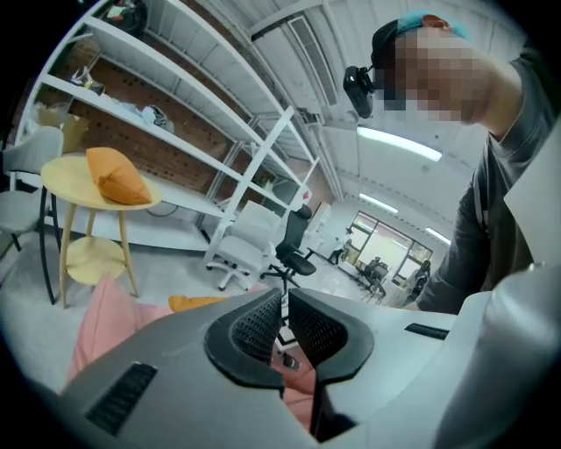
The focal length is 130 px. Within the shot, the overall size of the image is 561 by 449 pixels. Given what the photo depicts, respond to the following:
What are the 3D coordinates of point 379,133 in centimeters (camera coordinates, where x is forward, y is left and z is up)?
(134.2, -128.9, 120.7)

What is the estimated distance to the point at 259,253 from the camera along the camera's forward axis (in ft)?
4.662

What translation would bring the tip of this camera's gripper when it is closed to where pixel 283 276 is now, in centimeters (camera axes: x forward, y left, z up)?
(169.9, -0.5, -69.9)

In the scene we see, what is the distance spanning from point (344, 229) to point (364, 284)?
2.289 m

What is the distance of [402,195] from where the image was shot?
9.018ft

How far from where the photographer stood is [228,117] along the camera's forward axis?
95.1 centimetres

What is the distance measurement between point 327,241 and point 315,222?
1408mm

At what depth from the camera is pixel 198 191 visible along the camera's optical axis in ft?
5.172

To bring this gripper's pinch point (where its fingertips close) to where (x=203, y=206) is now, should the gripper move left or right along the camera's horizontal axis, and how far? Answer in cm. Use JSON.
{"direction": "left", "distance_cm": 75.7}

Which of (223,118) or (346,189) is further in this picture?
(346,189)

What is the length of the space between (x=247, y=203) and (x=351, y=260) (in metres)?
5.078

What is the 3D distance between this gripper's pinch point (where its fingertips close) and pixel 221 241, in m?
1.248

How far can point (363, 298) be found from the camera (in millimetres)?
3057

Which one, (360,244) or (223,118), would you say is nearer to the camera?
(223,118)

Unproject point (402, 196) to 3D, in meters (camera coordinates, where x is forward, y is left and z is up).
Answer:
(2.745, -3.142, 0.705)

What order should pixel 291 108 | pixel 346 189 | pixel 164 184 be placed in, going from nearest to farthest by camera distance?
pixel 164 184 < pixel 291 108 < pixel 346 189

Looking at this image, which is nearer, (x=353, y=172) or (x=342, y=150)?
(x=342, y=150)

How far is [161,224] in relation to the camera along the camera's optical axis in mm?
1138

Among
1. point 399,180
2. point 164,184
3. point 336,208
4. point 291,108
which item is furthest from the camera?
point 336,208

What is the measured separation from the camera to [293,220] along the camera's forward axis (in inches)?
72.59

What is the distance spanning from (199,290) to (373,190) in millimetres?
4178

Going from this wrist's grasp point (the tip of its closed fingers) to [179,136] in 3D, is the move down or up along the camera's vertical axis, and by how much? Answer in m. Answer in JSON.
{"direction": "up", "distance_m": 1.019}

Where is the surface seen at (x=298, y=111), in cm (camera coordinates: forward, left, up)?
(187.2, -27.0, 192.0)

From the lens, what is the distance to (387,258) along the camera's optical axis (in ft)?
14.085

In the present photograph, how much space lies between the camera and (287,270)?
71.77 inches

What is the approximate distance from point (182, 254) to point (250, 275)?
846 millimetres

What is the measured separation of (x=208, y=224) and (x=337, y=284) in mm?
3310
